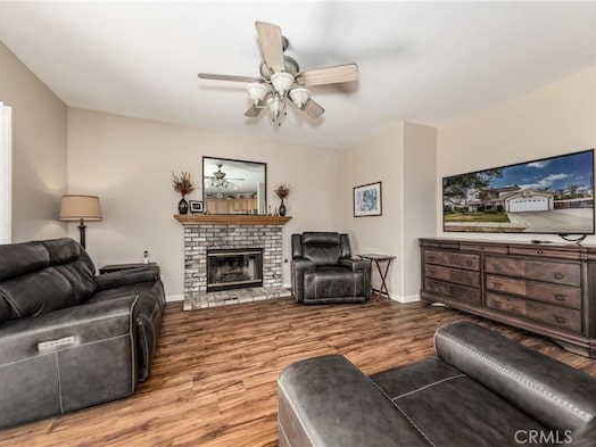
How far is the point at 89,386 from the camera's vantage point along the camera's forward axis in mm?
1480

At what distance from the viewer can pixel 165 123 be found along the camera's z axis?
3726mm

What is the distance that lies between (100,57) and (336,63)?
2.12 metres

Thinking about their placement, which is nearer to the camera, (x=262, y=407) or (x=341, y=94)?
(x=262, y=407)

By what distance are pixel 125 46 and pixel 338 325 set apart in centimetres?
329

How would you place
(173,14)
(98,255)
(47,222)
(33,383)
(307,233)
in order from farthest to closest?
1. (307,233)
2. (98,255)
3. (47,222)
4. (173,14)
5. (33,383)

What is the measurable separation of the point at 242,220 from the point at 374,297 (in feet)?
7.81

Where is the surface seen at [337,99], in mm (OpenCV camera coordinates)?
(451, -1457, 3052)

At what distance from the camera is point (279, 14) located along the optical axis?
70.0 inches

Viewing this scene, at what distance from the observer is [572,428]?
840 mm

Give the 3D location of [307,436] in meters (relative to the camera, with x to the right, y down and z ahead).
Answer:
(0.02, 0.60, 0.72)

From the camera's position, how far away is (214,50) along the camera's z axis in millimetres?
2168

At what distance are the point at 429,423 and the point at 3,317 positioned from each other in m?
2.18

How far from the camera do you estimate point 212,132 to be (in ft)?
13.2

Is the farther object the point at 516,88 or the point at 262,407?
the point at 516,88

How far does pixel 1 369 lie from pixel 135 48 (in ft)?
7.89

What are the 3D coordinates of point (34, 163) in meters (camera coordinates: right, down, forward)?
(-2.64, -0.60, 2.48)

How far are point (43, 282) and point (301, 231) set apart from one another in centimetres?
355

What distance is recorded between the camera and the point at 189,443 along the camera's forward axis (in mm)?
1320

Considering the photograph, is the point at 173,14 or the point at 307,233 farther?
the point at 307,233

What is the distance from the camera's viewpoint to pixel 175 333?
8.52ft

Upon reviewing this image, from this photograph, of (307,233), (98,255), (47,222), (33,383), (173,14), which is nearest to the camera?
(33,383)

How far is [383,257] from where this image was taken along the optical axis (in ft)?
12.7
